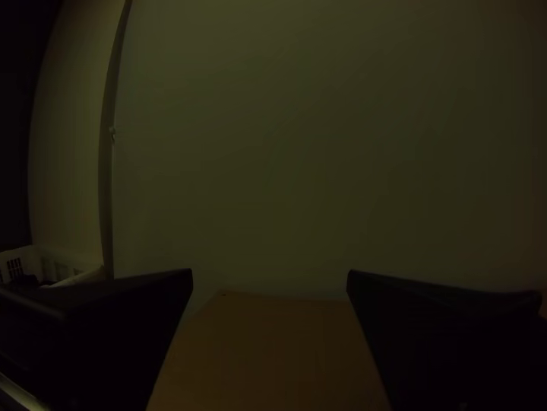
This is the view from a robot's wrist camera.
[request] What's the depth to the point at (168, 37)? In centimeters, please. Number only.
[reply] 59.3
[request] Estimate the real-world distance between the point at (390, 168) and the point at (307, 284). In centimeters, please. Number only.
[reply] 32.2
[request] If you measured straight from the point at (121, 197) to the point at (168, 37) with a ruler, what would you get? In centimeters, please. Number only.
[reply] 47.9
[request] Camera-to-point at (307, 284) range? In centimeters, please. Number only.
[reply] 58.7
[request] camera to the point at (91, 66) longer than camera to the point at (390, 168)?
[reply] yep
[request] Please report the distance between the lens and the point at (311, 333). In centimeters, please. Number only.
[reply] 41.8
